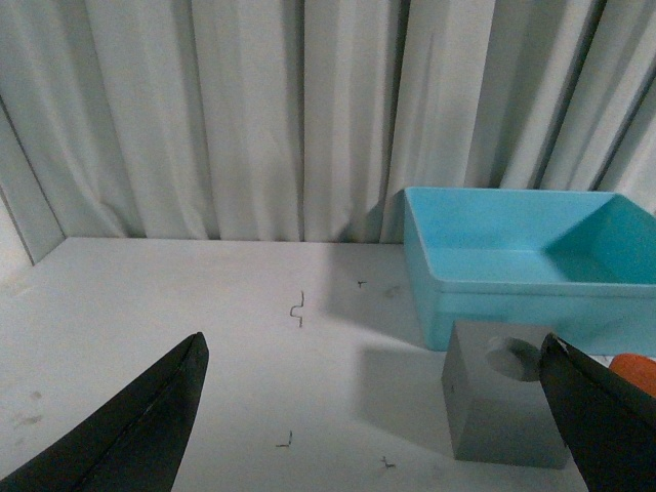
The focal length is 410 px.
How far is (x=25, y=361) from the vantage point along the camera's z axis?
44.2cm

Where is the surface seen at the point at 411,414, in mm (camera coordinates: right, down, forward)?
(80, 154, 387)

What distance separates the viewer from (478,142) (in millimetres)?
573

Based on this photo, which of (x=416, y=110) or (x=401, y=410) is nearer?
(x=401, y=410)

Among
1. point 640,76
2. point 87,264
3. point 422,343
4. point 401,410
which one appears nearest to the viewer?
point 401,410

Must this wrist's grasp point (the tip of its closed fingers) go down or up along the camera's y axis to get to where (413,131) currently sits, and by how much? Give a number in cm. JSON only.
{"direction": "up", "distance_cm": 18.0}

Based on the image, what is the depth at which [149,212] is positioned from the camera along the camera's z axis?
2.053 ft

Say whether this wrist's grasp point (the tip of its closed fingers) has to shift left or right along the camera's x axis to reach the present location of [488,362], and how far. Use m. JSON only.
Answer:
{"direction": "right", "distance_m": 0.129}

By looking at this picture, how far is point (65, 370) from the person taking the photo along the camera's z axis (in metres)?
0.43

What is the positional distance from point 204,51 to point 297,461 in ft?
1.52

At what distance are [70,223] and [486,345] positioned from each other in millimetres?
635

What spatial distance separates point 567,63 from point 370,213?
0.32 metres

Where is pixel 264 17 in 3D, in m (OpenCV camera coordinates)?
(-0.074, -0.275, 0.477)

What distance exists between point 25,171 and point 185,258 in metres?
0.25

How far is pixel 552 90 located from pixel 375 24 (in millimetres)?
247

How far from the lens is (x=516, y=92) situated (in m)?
0.54

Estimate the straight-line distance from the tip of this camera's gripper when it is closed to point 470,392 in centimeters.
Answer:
24.7

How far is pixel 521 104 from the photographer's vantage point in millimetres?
544

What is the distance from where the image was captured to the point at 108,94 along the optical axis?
20.45 inches

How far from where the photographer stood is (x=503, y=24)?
49.3cm

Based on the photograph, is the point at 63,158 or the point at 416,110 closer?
the point at 416,110

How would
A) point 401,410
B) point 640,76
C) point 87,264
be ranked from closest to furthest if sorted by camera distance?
point 401,410
point 640,76
point 87,264

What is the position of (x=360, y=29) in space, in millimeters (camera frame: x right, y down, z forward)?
(38, -263, 480)

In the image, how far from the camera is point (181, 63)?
20.16 inches

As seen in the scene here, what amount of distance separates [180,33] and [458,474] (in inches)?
21.96

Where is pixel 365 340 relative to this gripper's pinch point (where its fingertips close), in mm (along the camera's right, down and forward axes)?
(34, 81, 370)

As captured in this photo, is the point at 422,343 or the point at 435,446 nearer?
the point at 435,446
